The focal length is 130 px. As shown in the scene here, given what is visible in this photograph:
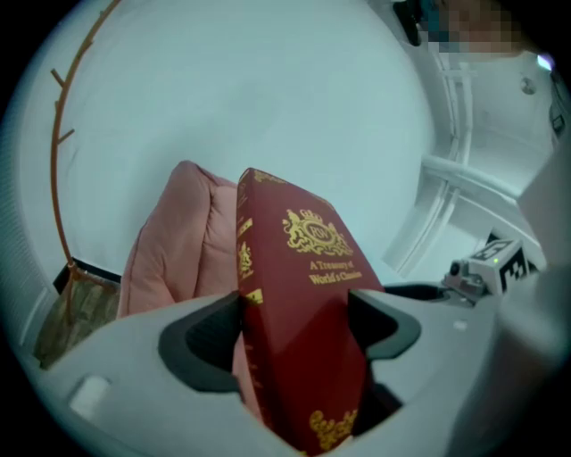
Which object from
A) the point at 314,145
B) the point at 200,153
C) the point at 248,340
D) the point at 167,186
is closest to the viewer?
the point at 248,340

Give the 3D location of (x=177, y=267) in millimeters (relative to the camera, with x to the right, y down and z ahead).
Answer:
(-267, 94, 259)

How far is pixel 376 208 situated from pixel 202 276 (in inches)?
53.64

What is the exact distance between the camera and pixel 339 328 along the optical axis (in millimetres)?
85

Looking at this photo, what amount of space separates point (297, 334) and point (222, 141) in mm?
644

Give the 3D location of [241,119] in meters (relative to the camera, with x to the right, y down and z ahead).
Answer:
(-0.201, -0.450, 0.447)

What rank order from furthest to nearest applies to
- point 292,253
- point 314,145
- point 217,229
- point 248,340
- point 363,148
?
point 363,148, point 314,145, point 217,229, point 292,253, point 248,340

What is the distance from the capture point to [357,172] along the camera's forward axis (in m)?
0.834

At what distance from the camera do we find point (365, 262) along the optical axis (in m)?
0.142

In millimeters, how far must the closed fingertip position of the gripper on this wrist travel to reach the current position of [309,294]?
19

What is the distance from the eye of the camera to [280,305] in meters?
0.077

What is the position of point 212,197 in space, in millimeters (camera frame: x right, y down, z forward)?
(-230, -91, 363)

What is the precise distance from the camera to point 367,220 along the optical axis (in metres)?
1.153

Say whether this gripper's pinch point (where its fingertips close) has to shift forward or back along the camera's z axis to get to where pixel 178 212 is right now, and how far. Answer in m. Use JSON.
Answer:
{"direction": "forward", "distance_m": 0.159}

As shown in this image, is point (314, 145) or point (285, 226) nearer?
point (285, 226)

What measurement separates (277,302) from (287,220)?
0.226 feet

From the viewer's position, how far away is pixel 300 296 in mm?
87

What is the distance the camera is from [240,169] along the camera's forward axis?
0.553 meters

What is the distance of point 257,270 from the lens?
0.086m

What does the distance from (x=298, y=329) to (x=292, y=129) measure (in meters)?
0.712

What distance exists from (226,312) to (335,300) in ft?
0.264

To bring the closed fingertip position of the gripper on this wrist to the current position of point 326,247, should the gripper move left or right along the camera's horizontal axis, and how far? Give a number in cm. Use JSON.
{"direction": "right", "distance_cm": 2.7}

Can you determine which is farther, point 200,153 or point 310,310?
point 200,153

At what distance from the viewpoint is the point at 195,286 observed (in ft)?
1.078

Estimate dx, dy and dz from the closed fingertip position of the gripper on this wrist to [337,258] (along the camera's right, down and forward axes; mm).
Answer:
(38, -24, 14)

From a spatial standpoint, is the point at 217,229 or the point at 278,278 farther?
the point at 217,229

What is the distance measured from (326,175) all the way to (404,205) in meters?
1.407
